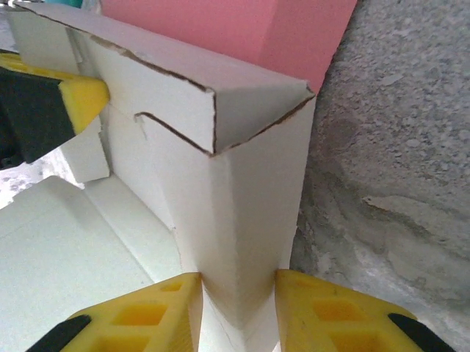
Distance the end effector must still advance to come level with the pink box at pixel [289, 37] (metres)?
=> 0.026 m.
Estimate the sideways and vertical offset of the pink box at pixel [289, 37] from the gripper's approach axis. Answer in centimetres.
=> Right 1.5 cm and up 7.3 cm.
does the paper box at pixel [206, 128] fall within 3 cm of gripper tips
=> No.
